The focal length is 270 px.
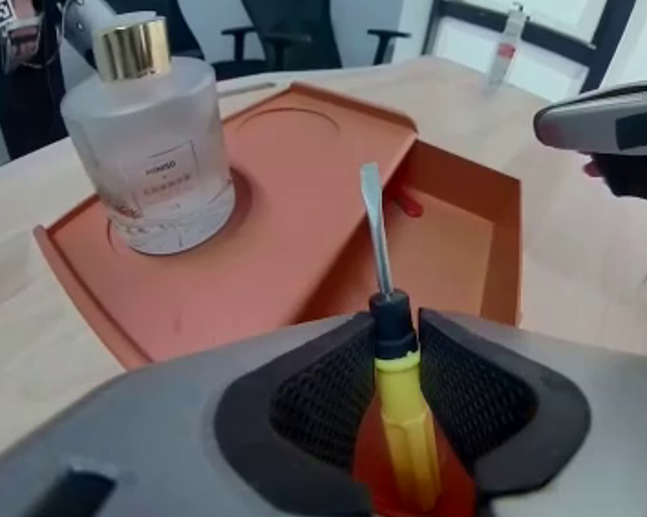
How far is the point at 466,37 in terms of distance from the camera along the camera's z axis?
0.990m

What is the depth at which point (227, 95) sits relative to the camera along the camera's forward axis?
15.40 inches

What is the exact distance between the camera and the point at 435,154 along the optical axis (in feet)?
0.699

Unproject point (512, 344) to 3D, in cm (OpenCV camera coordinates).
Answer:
(5.4, 2.9, 7.3)

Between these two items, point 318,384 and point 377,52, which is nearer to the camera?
point 318,384

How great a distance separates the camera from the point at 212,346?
0.361ft

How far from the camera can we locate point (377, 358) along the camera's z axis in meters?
0.111

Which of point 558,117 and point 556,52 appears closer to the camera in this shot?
point 558,117

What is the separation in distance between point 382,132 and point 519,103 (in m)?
0.537

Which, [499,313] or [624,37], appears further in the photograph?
[624,37]

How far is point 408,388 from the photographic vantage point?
0.362 feet

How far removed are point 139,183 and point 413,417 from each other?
14.0 centimetres

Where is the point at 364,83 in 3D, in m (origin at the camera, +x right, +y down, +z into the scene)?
(0.069, -0.335, 0.457)

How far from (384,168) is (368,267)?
2.87 inches

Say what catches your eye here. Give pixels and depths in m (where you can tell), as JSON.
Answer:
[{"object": "orange container", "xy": [278, 256], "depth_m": 0.135}, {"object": "gold cap", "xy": [132, 48]}, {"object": "screwdriver", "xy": [403, 411], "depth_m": 0.113}]

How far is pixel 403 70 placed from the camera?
0.526m

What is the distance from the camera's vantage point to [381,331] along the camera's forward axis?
106 millimetres

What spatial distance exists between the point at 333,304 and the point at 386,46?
1.307 m
